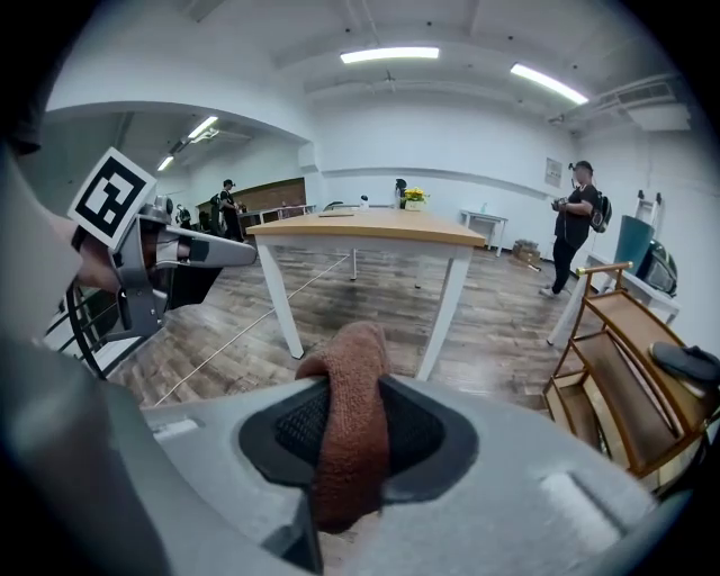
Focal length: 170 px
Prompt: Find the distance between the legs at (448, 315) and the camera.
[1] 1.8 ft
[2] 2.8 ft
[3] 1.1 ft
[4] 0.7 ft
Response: 1

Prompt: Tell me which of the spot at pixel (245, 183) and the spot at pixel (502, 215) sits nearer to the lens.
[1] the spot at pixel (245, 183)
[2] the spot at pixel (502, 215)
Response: 2

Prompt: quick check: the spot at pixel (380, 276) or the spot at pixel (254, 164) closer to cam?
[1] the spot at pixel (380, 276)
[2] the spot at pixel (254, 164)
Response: 1

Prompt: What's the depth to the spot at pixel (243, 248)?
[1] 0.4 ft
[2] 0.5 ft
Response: 2

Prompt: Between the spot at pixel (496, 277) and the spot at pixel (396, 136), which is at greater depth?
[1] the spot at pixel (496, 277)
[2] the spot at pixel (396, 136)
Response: 2

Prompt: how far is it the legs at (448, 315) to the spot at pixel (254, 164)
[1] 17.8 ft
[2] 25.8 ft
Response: 1

